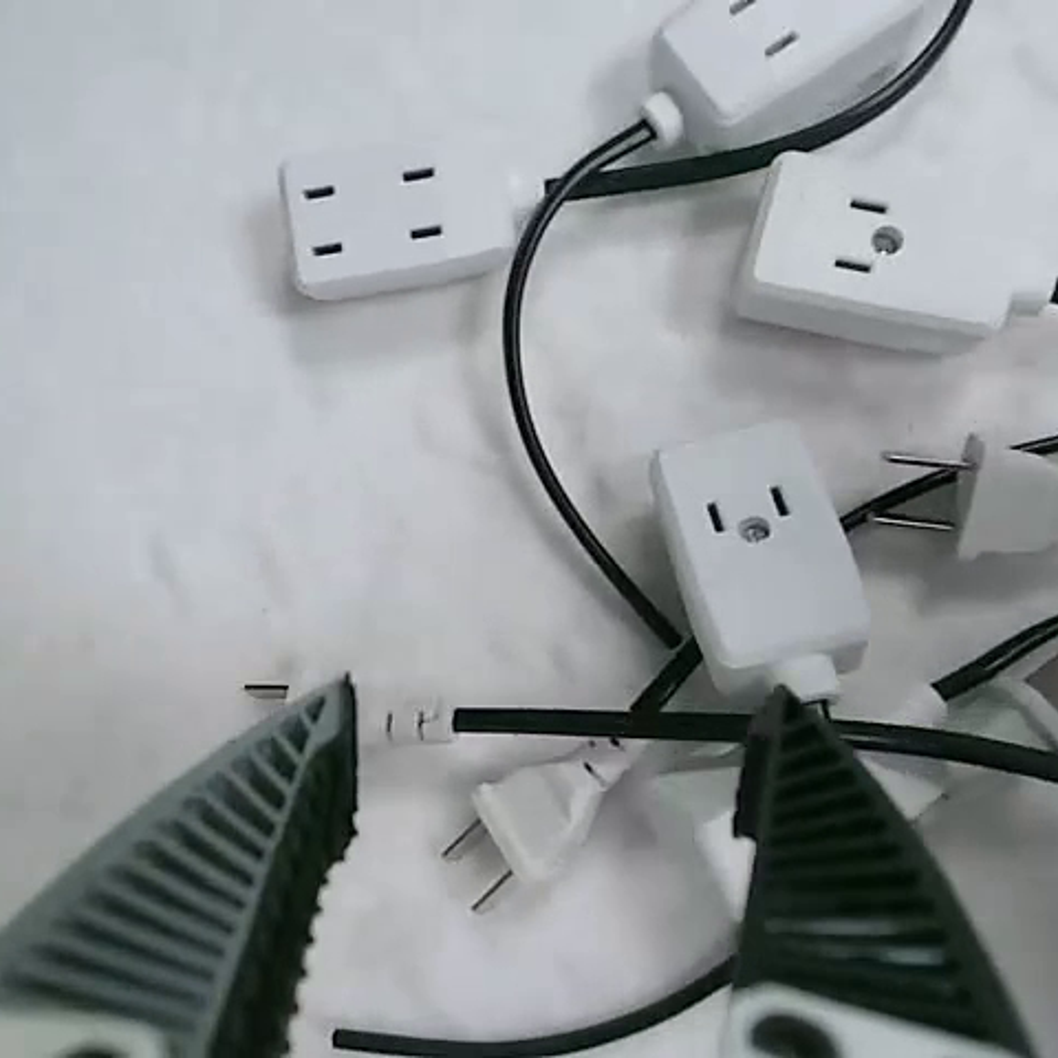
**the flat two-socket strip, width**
3 centimetres

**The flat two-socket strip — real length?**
5 centimetres

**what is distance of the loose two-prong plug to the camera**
19 centimetres

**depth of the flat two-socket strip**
20 centimetres

